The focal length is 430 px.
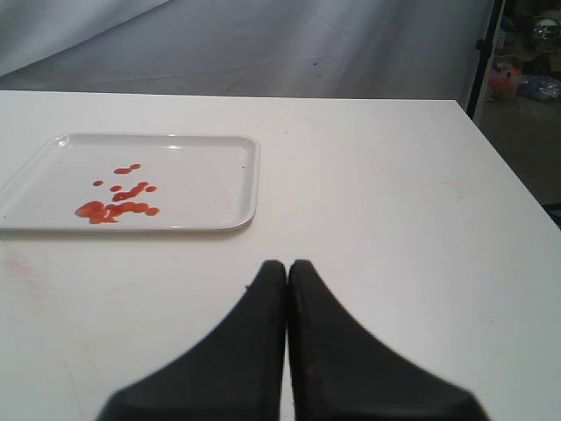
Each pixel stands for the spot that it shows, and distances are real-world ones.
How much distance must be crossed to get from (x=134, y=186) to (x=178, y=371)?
0.451 meters

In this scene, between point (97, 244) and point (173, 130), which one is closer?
point (97, 244)

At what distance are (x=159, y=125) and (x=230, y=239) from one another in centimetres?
27.3

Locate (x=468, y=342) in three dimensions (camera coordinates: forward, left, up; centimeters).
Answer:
(33.3, -14.3, -11.3)

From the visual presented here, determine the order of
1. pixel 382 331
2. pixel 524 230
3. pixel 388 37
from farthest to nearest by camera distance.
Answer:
1. pixel 388 37
2. pixel 524 230
3. pixel 382 331

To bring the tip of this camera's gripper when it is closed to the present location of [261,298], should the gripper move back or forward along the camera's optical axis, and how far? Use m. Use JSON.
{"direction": "back", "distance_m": 0.027}

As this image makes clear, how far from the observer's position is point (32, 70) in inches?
46.69

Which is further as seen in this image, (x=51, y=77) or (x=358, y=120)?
(x=51, y=77)

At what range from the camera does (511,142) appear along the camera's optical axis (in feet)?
7.418

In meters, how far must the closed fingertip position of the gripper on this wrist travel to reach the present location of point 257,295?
0.029

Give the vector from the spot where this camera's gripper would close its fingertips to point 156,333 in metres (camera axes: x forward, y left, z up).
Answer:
(0.210, 0.096, -0.072)

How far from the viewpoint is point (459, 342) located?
333 mm

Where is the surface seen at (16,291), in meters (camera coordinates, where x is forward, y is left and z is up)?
(0.360, 0.218, -0.080)

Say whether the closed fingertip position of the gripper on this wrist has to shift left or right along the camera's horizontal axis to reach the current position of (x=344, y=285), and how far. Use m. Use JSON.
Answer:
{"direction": "right", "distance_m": 0.053}

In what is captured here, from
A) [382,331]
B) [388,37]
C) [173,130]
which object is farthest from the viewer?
[388,37]

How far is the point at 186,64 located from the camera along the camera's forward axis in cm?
119.1

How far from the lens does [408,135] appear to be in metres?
0.615

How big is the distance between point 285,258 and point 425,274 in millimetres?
127

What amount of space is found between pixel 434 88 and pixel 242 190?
0.920m

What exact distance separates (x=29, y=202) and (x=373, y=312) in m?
0.366

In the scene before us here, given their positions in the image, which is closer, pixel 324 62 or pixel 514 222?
pixel 514 222

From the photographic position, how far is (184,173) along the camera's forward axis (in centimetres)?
51.3

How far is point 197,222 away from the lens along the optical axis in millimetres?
440

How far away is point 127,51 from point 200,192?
0.846 m

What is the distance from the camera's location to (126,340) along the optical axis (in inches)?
12.78

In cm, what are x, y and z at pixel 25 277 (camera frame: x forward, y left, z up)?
(37.3, 21.8, -7.1)

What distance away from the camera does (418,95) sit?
1.230 metres
